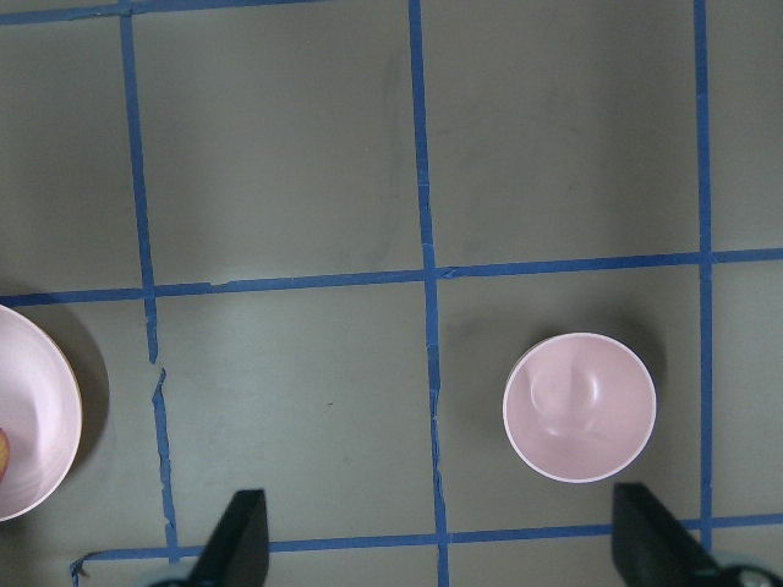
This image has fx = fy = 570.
Looking at the picture, what's the actual width of the small pink bowl near column 580, row 391?
Answer: Approx. 12.1 centimetres
